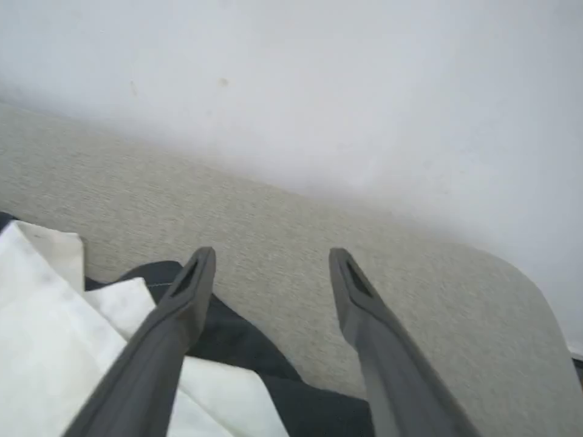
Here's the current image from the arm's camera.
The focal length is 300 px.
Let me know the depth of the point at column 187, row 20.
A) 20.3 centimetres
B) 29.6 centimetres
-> B
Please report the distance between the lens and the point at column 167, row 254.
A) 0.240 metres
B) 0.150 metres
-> A
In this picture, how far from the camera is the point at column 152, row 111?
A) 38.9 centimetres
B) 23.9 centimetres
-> A
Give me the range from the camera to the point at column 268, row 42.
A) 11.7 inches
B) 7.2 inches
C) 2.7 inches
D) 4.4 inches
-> A
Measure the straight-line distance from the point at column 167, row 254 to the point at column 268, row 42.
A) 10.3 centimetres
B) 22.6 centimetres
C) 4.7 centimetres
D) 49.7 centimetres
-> B
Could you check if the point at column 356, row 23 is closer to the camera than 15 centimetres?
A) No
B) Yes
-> A
